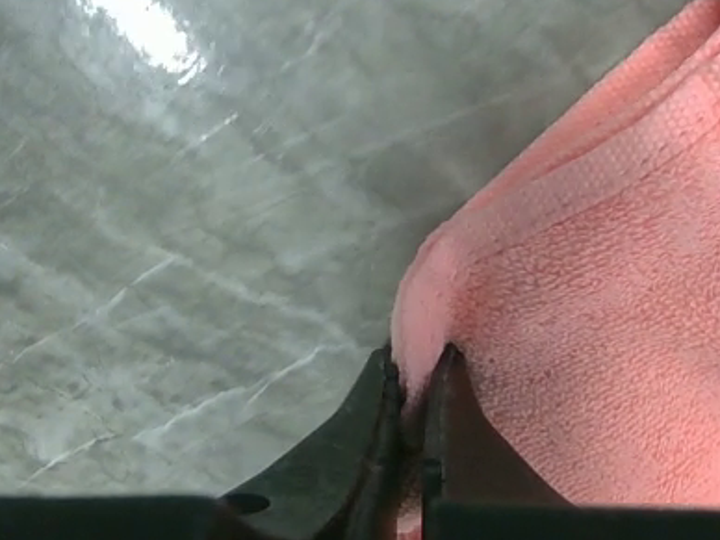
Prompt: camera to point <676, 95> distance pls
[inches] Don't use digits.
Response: five inches

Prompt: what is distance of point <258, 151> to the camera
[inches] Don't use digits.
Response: five inches

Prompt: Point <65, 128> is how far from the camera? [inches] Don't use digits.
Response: five inches

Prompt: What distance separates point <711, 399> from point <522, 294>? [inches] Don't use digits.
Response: two inches

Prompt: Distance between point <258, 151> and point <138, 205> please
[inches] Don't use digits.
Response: one inch

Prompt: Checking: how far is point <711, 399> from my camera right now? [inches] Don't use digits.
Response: six inches

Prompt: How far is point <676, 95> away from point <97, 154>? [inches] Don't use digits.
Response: four inches

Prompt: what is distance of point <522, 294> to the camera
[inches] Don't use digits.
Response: five inches

